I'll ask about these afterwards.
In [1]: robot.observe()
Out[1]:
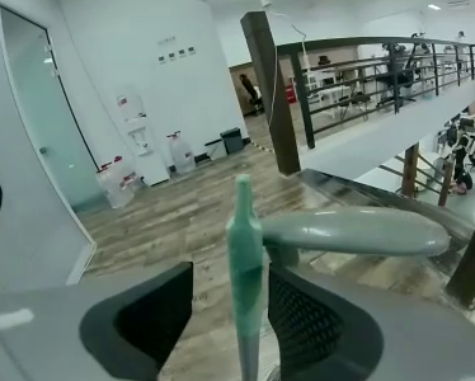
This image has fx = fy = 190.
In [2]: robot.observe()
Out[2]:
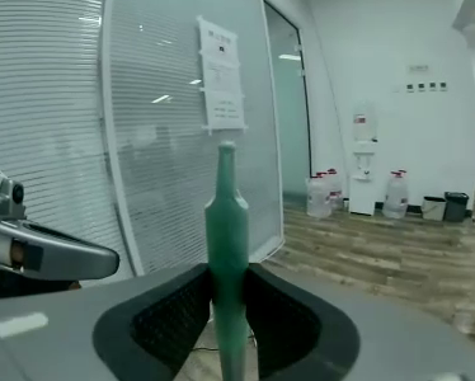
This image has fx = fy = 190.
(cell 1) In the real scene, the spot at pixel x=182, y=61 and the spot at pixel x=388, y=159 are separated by 9.0 ft, point to point.
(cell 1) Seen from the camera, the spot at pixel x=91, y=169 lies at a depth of 6.5 ft.
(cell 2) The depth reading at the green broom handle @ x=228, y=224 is 0.3 ft.
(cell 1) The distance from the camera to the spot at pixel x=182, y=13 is 5.8 ft.
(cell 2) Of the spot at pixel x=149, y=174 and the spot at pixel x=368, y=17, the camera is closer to the spot at pixel x=149, y=174.
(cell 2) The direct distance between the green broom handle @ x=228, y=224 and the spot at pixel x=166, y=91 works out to 3.0 ft.
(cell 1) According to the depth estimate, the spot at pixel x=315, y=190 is 4.2 ft from the camera.
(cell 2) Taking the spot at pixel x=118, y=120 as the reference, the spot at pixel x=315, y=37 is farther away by 4.4 ft.
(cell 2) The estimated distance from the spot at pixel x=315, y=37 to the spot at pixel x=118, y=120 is 8.7 ft.
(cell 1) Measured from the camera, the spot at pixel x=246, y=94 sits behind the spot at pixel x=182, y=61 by 8.5 ft.
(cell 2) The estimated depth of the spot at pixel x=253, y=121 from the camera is 4.3 ft.
